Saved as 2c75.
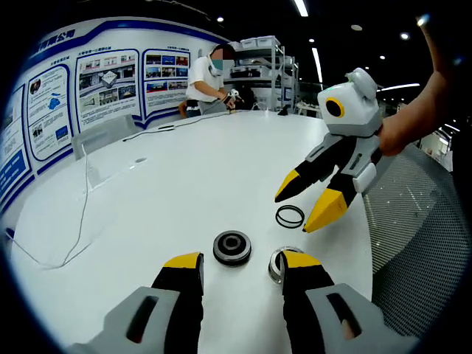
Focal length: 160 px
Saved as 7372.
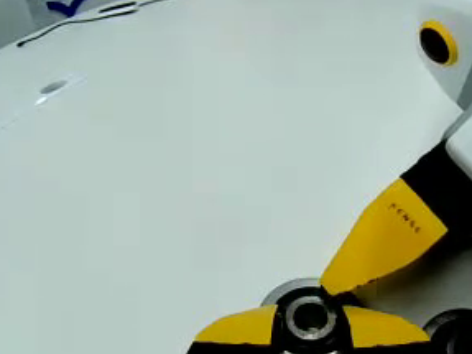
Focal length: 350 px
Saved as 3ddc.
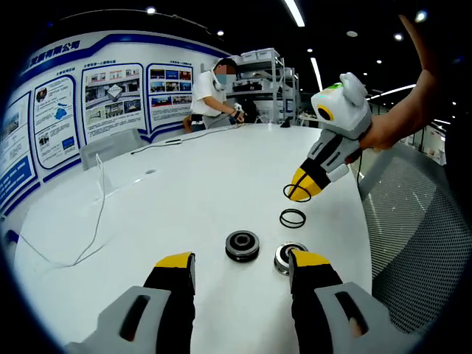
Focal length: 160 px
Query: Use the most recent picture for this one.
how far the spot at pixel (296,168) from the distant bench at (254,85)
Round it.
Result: 2.4 m
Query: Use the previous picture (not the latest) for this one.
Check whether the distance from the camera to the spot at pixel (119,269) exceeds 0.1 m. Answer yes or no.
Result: Yes
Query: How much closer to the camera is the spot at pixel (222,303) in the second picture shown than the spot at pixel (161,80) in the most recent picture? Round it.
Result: 1.6 m
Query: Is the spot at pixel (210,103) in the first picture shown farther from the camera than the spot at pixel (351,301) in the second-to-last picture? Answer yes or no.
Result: Yes
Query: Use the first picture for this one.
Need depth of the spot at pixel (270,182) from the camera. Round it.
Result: 0.3 m
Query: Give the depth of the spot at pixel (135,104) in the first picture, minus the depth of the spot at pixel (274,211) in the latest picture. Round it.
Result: 1.3 m
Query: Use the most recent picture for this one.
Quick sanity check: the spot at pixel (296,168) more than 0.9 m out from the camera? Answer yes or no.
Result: No
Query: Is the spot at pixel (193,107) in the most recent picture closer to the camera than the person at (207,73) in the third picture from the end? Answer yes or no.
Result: No
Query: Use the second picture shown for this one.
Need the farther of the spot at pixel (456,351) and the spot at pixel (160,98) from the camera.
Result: The spot at pixel (160,98)
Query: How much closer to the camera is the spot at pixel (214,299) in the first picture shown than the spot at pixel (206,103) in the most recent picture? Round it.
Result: 1.3 m
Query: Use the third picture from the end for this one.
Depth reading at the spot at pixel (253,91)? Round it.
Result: 2.7 m
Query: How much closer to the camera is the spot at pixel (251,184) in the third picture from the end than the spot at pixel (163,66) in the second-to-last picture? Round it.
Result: 0.1 m
